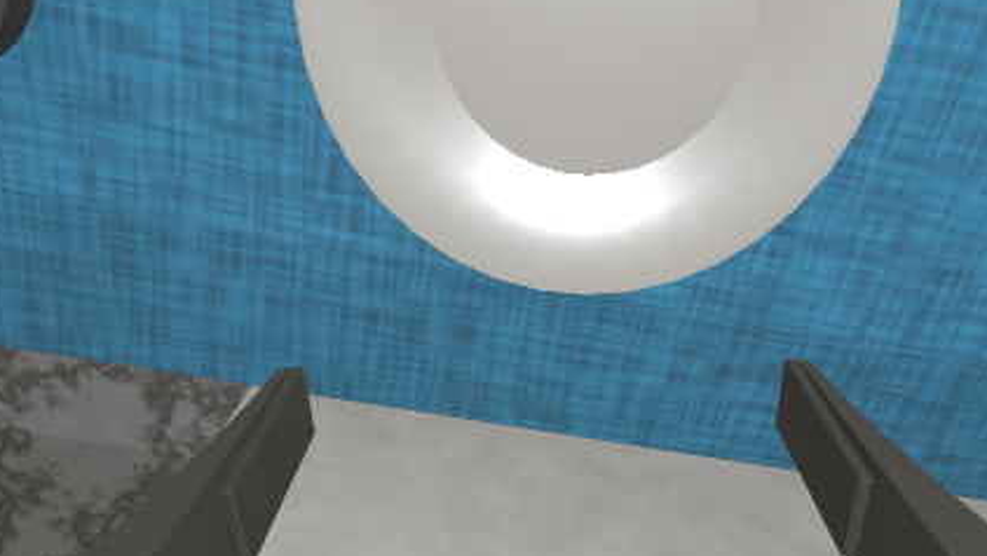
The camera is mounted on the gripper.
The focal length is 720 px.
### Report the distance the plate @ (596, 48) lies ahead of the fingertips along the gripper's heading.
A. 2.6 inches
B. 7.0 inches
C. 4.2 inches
B

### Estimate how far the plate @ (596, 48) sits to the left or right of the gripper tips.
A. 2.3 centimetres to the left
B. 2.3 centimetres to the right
B

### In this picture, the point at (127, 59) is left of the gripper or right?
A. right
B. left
B

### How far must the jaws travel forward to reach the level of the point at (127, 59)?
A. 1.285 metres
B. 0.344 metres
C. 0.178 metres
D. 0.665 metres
C

